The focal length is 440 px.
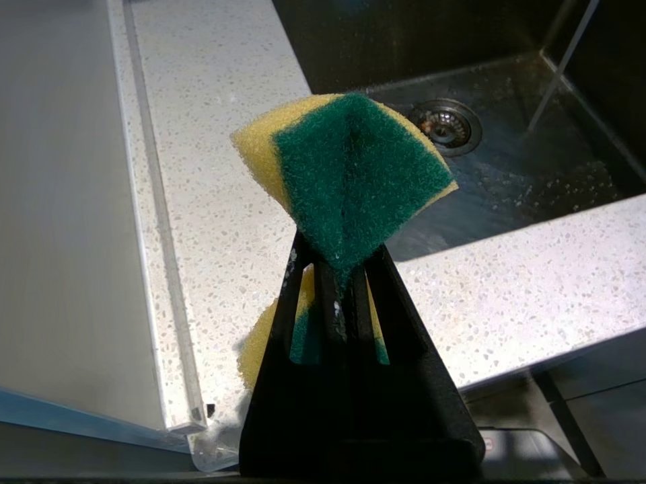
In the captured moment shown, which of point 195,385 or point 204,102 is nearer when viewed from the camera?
point 195,385

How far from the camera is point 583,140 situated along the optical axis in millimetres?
718

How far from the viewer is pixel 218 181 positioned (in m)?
0.359

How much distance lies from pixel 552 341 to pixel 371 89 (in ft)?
1.780

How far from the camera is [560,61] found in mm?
771

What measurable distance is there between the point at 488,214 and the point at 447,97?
0.759ft

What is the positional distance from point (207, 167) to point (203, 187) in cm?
2.0

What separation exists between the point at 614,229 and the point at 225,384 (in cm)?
32.7

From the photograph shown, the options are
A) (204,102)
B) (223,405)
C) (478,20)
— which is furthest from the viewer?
(478,20)

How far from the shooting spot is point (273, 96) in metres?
0.401

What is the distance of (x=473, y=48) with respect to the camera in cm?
73.4

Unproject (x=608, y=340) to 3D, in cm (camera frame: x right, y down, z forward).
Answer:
(20.3, 7.0, 32.1)

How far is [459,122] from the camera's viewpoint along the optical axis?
2.366ft

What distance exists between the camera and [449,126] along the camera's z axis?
715 millimetres

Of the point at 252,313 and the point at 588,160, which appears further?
the point at 588,160

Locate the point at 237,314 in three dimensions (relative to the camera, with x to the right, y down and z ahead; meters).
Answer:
(-0.061, 0.051, 0.307)

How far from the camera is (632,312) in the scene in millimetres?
331

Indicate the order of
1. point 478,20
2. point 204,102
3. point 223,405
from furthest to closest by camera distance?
point 478,20
point 204,102
point 223,405

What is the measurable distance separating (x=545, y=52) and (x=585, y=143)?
18.4cm

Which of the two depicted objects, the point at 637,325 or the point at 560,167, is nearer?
the point at 637,325

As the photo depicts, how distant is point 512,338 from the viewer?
314 millimetres

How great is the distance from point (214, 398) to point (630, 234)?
34.7 centimetres

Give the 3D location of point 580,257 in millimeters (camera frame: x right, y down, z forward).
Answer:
(199, 12, 350)
